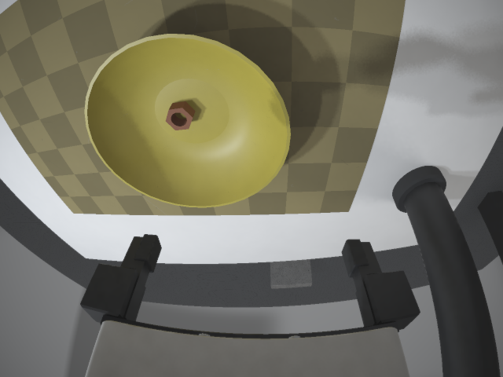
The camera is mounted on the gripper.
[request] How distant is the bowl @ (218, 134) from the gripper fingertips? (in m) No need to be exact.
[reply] 0.16
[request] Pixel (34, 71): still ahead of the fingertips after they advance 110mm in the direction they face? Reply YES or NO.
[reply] YES
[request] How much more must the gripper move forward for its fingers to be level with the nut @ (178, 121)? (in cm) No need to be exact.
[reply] 15
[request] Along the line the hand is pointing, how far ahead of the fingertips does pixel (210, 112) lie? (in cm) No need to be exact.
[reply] 15
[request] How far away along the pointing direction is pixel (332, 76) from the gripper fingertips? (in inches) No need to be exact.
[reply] 6
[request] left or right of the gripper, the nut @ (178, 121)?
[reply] left
